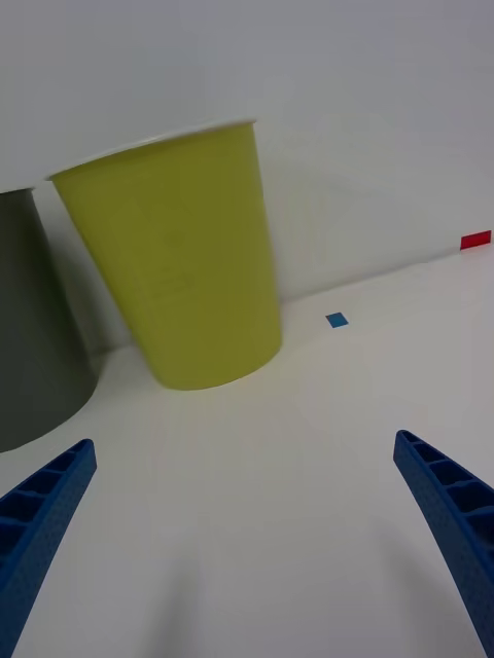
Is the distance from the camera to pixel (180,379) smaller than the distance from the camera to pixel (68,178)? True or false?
false
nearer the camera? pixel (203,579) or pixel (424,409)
Between pixel (203,579) and pixel (424,409), the one that comes first in depth is pixel (203,579).
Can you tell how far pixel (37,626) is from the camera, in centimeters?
Pixel (37,626) has a depth from the camera of 22.1 cm.
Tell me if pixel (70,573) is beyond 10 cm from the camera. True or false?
true
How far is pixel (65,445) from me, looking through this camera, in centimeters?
The camera is separated from pixel (65,445) by 38.0 cm.
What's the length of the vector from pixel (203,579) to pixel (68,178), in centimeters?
Taking depth into account, pixel (203,579) and pixel (68,178) are 30.2 cm apart.
